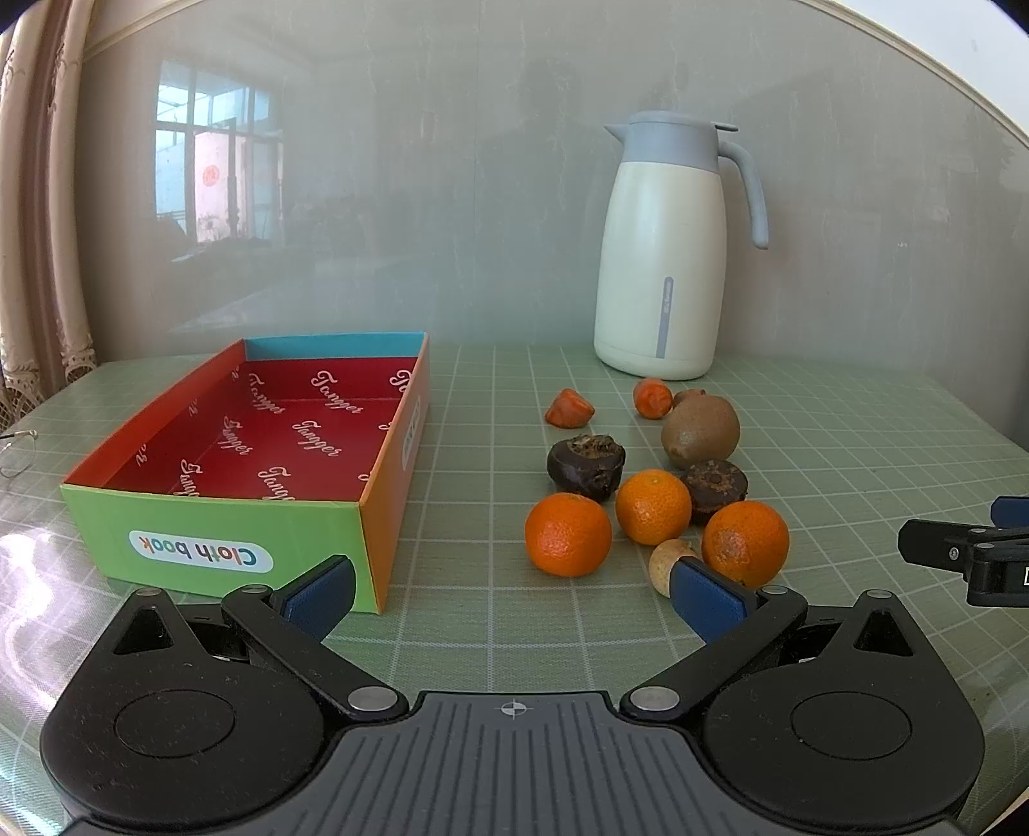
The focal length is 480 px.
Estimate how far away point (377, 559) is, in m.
0.180
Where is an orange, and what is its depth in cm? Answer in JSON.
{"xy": [566, 527], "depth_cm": 20.1}
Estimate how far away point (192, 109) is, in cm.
39.8
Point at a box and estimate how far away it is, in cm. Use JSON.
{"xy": [276, 460], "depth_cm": 29.0}
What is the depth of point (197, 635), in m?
0.078
